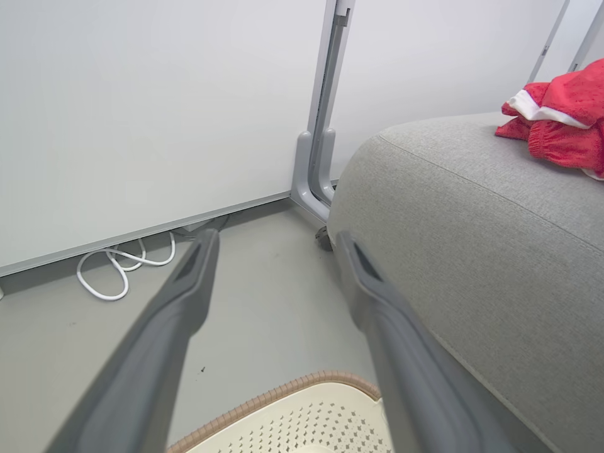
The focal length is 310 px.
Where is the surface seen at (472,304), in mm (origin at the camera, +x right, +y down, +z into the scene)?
(213, 98, 394)

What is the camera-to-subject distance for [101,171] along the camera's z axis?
1.684 ft

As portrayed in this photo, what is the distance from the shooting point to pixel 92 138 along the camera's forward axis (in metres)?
0.478

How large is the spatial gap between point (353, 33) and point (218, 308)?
65.6 centimetres

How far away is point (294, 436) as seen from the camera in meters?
0.389

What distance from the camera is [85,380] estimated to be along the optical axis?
45.1 centimetres

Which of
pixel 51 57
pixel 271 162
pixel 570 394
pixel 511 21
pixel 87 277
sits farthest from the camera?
pixel 511 21

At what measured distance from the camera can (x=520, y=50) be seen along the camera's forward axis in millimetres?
1098

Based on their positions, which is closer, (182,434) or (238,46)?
(182,434)

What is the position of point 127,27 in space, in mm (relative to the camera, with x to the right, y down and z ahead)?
(-258, -295, 426)

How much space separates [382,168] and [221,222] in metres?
0.463

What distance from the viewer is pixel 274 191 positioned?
0.797 metres

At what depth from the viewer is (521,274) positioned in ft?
1.125

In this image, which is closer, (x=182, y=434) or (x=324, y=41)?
(x=182, y=434)

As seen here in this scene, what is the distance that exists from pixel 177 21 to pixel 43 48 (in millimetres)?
193

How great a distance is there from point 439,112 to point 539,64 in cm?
55.2

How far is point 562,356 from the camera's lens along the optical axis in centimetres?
32.3

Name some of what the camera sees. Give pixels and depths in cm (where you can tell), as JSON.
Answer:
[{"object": "seat", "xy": [514, 252], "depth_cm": 34.7}, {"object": "grey post", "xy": [320, 145], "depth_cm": 80.4}, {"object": "looped white cable", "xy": [124, 270]}, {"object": "clothing", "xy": [596, 119], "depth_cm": 35.5}]
